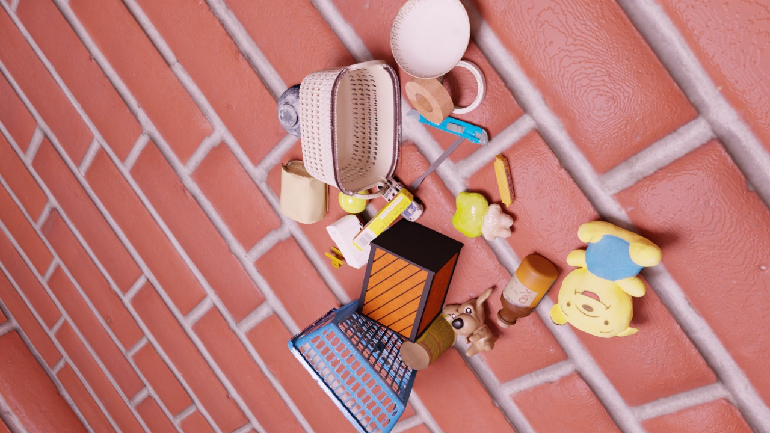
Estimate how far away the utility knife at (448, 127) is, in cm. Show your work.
Edge pixels: (410, 110), (488, 139)
True size across the line of sight: about 15.5 cm
Size in pixels = sqrt((488 - 410)^2 + (139 - 110)^2) = 83 px
Focal length: about 550 px
Distance = focal length * true size / size in pixels = 550 * 15.5 / 83 = 102.7 cm
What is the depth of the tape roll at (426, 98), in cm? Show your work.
Edge pixels: (413, 78), (447, 117)
True size across the line of sight: about 9.3 cm
Size in pixels = sqrt((447 - 413)^2 + (117 - 78)^2) = 52 px
Distance = focal length * true size / size in pixels = 550 * 9.3 / 52 = 98.4 cm
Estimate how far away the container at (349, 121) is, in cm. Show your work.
Edge pixels: (363, 61), (363, 198)
True size across the line of sight: about 25.8 cm
Size in pixels = 198 - 61 = 137 px
Distance = focal length * true size / size in pixels = 550 * 25.8 / 137 = 103.6 cm
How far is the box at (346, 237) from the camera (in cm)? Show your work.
Edge pixels: (339, 219), (366, 264)
True size across the line of sight: about 11.3 cm
Size in pixels = sqrt((366 - 339)^2 + (264 - 219)^2) = 52 px
Distance = focal length * true size / size in pixels = 550 * 11.3 / 52 = 119.5 cm
